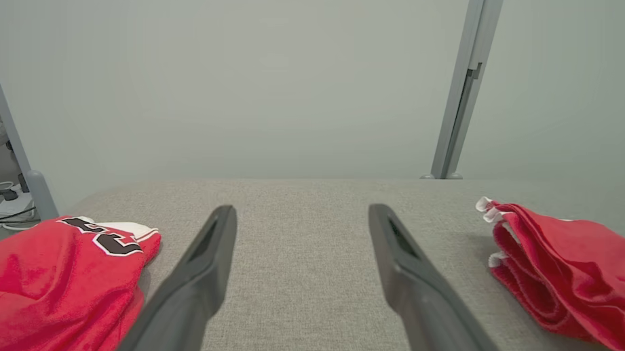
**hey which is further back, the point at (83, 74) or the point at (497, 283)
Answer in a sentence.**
In terms of distance to the camera, between the point at (83, 74) and the point at (497, 283) the larger belongs to the point at (83, 74).

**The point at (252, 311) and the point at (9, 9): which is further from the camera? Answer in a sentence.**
Between the point at (252, 311) and the point at (9, 9), the object deeper in the scene is the point at (9, 9).

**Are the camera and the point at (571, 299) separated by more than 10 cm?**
yes

